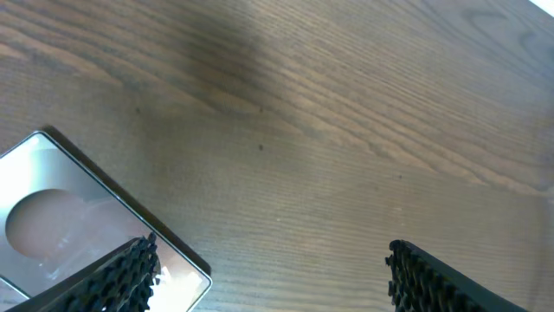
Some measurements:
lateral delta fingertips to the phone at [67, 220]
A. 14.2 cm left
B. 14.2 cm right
A
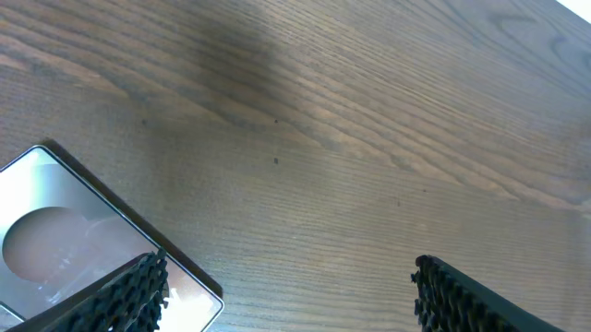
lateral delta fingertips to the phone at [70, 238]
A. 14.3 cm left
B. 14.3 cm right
A
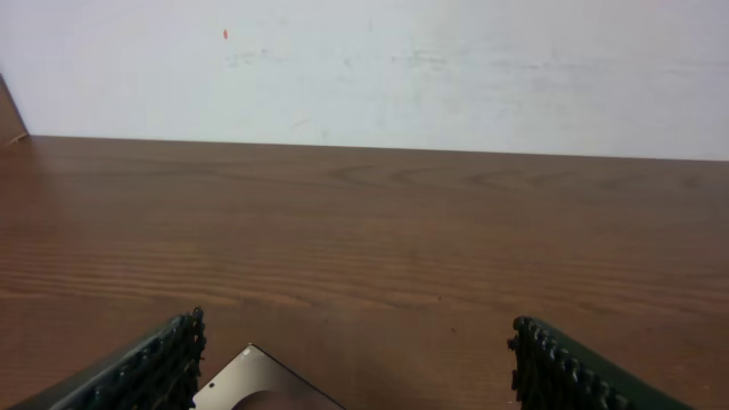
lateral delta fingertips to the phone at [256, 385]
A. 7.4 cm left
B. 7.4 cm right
A
